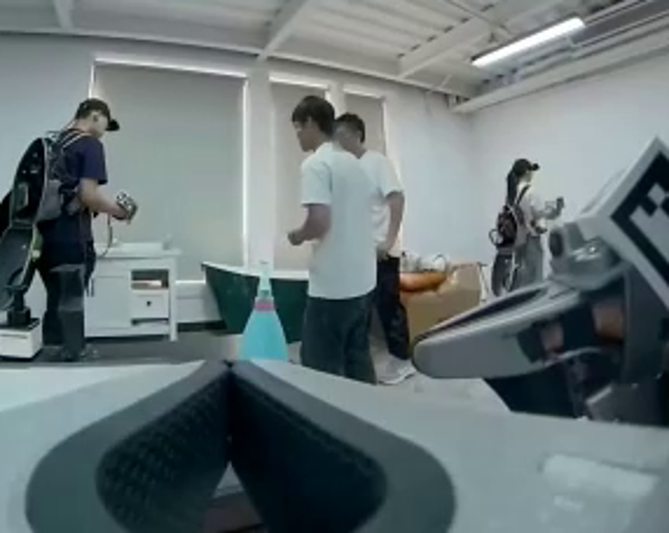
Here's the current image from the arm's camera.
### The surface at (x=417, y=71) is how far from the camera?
430 cm

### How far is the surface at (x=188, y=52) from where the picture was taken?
292 cm

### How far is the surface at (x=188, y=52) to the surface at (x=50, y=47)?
140 cm

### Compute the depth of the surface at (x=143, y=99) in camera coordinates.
276 cm

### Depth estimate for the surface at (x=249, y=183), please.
341 cm

